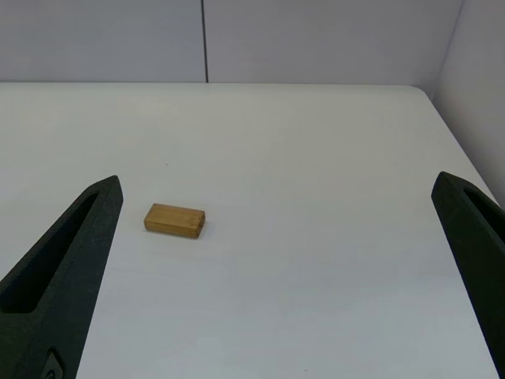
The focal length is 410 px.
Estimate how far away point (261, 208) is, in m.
0.44
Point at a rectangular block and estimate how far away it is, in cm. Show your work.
Pixel: (169, 219)
Edge pixels: (146, 215), (203, 225)
Apparent size = sqrt((203 - 146)^2 + (225 - 215)^2) = 58 px
Actual size ≈ 6.0 cm
Distance = focal length * actual size / apparent size = 410 * 6.0 / 58 = 42.4 cm
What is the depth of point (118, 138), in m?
0.56
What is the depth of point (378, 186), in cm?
46.8
